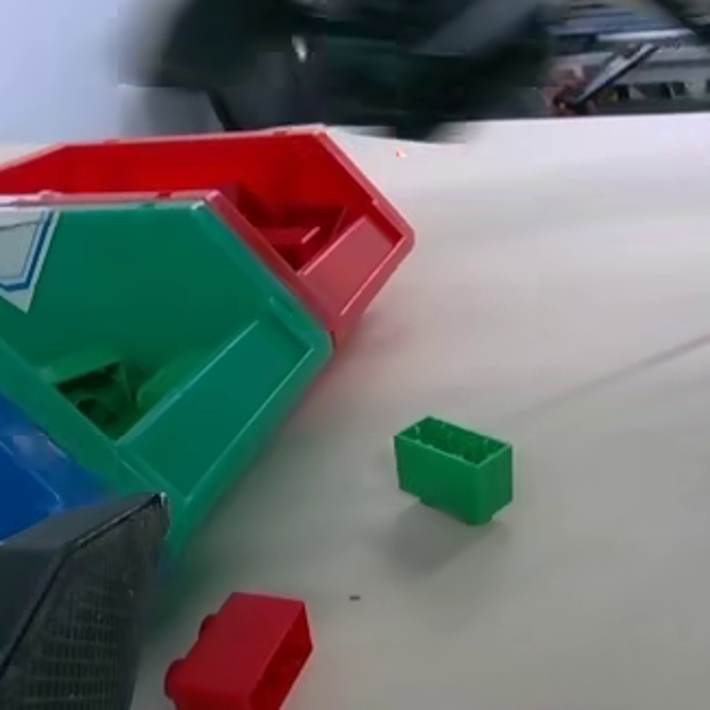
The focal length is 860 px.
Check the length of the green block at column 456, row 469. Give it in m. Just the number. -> 0.037
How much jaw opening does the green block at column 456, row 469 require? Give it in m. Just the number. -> 0.025
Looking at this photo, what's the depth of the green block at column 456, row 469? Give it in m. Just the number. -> 0.248
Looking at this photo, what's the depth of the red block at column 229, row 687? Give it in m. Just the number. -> 0.185
